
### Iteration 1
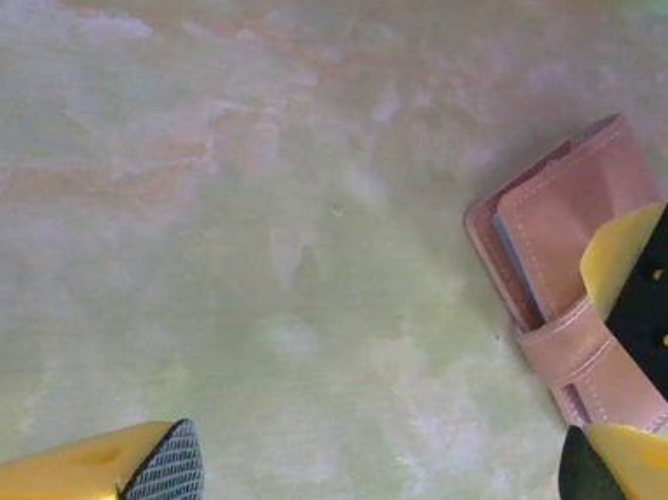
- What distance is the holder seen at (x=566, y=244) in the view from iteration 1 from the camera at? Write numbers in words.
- twenty-three centimetres
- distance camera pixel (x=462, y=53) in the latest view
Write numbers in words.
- twenty-three centimetres

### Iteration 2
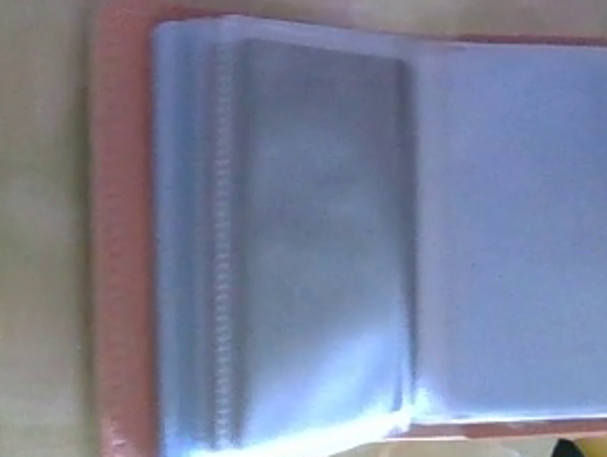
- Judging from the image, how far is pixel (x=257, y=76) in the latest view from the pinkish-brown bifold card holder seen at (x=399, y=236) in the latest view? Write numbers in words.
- six centimetres

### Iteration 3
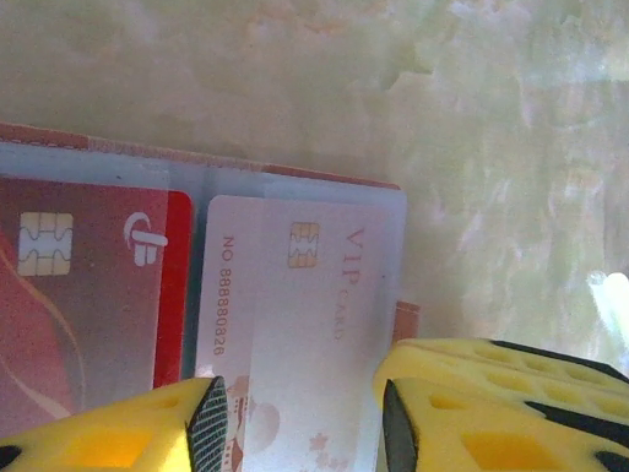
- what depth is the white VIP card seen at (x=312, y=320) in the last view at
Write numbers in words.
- thirteen centimetres
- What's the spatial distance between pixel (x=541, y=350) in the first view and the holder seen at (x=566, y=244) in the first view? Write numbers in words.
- four centimetres
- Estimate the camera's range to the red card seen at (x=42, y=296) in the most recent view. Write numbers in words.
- eight centimetres
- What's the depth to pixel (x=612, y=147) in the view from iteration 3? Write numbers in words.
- thirty-four centimetres
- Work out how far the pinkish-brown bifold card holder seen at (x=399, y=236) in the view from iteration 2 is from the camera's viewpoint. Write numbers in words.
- twenty centimetres
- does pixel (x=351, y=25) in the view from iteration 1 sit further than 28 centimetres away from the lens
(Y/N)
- N
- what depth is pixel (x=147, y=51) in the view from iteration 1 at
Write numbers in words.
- eighteen centimetres
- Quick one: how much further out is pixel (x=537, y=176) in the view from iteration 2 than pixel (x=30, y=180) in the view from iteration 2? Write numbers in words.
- six centimetres
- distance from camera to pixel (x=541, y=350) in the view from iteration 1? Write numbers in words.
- twenty-three centimetres
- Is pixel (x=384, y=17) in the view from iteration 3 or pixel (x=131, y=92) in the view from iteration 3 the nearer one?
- pixel (x=131, y=92) in the view from iteration 3
